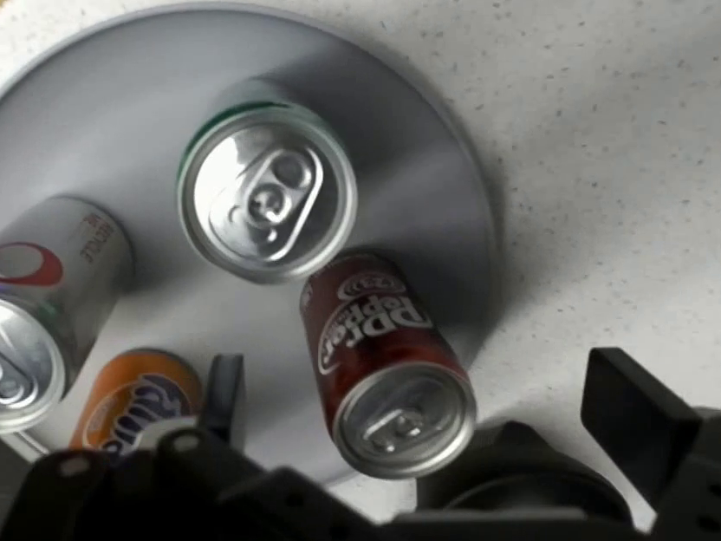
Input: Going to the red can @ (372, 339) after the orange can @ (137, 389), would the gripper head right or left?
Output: right
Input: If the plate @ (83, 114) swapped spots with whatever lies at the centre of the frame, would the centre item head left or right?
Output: left
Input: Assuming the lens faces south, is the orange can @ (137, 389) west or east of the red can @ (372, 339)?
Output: east
